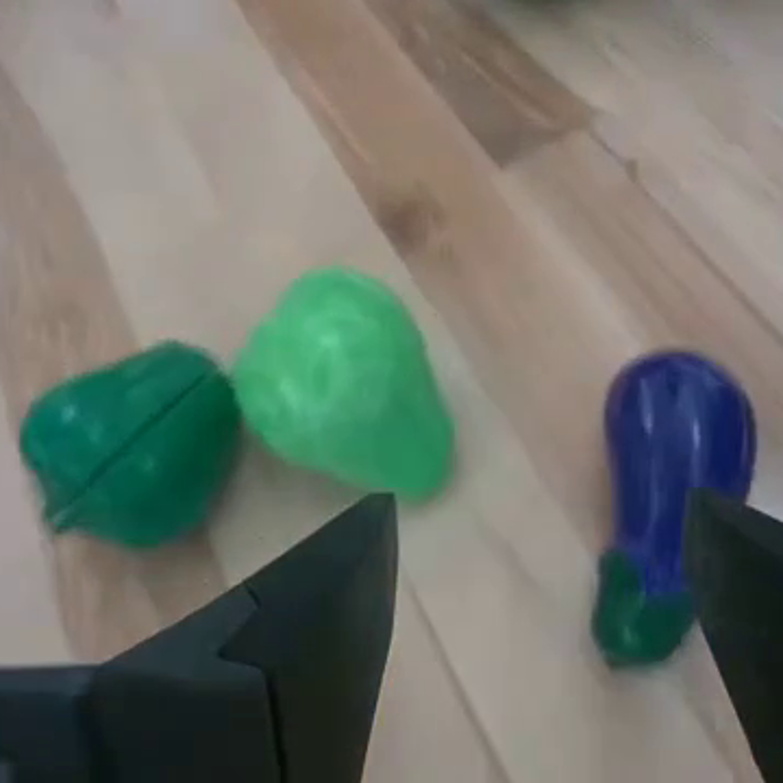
Starting at the dark green toy in the picture, which direction, right or left, leads horizontally to the purple eggplant?
Answer: right
If this photo were flipped horizontally, which side of the dark green toy would the purple eggplant appear on, right or left?
Answer: left
